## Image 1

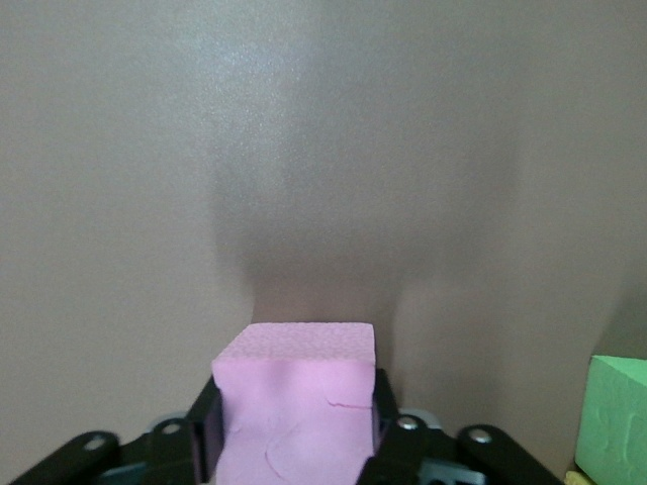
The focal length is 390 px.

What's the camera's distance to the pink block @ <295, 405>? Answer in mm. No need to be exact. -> 137
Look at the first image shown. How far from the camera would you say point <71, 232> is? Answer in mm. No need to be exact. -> 188
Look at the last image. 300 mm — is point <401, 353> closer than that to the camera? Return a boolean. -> true
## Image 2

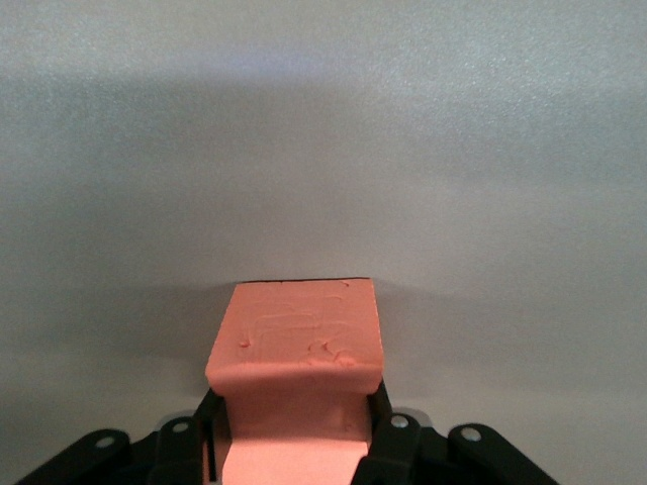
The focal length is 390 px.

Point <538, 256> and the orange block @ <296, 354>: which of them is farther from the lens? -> point <538, 256>
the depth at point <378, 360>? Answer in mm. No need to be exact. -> 126
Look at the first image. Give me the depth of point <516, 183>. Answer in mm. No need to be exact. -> 193
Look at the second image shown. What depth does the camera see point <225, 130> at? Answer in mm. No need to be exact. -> 161
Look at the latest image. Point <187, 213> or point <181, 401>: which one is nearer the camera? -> point <187, 213>
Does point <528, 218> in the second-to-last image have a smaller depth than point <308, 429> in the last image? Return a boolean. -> false
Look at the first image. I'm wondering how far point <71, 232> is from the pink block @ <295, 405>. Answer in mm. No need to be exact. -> 138
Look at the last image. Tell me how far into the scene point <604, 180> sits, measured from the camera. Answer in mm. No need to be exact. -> 168
